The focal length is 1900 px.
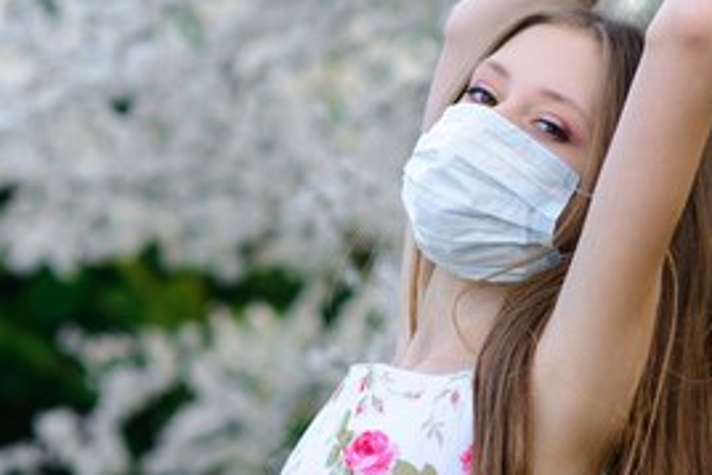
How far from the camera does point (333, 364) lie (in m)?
4.95

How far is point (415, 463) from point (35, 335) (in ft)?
19.9

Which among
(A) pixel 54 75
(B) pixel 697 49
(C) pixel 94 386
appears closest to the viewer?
(B) pixel 697 49

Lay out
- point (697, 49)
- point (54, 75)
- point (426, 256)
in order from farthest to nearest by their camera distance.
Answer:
point (54, 75) > point (426, 256) > point (697, 49)

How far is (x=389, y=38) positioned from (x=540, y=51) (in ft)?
11.5

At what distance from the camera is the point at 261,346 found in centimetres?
676

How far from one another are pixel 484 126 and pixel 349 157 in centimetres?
303

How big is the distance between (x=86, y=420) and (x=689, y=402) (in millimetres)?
5642

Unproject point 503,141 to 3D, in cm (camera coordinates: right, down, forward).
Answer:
(15, -10, 195)

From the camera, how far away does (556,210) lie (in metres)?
1.94

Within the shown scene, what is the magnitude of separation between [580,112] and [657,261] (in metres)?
0.26

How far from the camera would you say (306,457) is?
6.60 ft

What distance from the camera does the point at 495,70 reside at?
2.02 m

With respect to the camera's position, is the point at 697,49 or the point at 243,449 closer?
the point at 697,49

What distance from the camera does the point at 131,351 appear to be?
7233mm

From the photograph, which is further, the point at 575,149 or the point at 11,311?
the point at 11,311

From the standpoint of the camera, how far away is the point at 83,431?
7272 millimetres

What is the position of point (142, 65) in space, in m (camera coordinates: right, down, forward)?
(-0.65, -0.53, 5.89)

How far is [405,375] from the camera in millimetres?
2002

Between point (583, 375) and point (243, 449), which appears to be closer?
point (583, 375)

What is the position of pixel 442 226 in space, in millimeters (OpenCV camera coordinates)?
(90, -11, 1974)

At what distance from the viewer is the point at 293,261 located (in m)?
6.70

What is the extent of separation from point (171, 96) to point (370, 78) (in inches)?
24.9
